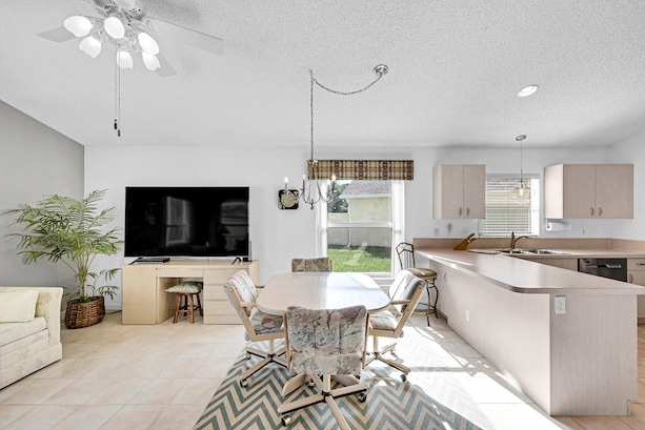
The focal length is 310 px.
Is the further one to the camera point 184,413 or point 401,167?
point 401,167

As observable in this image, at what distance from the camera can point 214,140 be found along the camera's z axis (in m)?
4.20

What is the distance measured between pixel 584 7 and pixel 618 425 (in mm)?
2714

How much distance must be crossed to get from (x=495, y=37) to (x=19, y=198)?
493cm

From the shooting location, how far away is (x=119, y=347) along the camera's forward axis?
3196 mm

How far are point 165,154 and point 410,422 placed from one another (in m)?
4.24

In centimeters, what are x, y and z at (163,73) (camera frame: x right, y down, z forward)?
(-111, -99, 220)

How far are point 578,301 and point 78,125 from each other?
206 inches

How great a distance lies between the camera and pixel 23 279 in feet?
11.6

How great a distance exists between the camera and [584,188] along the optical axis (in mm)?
3913

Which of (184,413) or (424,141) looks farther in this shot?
(424,141)

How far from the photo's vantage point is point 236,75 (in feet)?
9.21

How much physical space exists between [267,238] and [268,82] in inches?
85.0

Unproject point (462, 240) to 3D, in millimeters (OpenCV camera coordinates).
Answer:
(1974, 355, 4359)

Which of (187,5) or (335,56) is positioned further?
(335,56)

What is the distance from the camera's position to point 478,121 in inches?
140

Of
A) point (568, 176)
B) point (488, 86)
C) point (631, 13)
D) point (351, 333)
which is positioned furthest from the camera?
point (568, 176)

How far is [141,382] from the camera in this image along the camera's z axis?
2.53 meters

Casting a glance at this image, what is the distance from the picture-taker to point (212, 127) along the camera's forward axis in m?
3.83

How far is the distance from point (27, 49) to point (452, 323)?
4802 mm

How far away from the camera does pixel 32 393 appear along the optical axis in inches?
93.7

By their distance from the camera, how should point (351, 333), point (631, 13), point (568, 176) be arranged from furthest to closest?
point (568, 176) > point (631, 13) > point (351, 333)

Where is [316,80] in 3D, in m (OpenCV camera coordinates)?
(-0.05, -1.22, 2.83)
